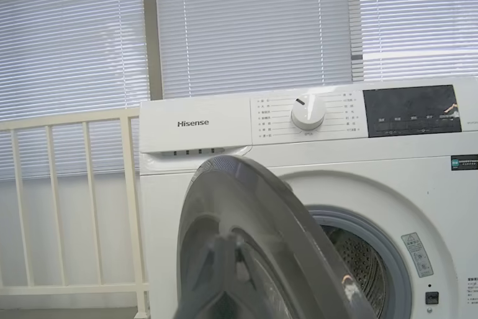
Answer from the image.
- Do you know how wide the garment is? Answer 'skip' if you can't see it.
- skip
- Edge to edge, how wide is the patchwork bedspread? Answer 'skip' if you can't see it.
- skip
- Do you know how wide the dial is? Answer 'skip' if you can't see it.
- Approximately 2.1 in.
